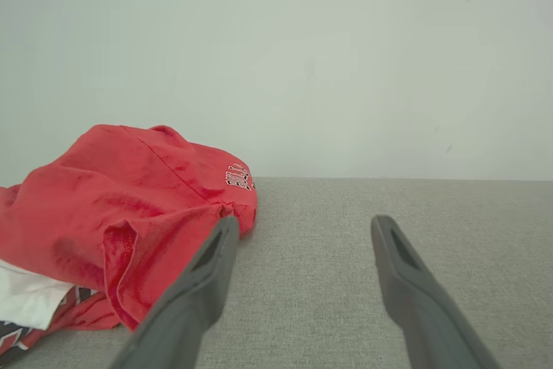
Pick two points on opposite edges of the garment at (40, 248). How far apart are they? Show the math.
Real size ≈ 11.8 cm
Edges: (6, 188), (86, 329)
Apparent size = √((86 − 6)² + (329 − 188)²) = 162 px
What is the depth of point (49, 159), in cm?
65.2
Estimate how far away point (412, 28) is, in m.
0.54
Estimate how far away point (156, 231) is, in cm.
21.9
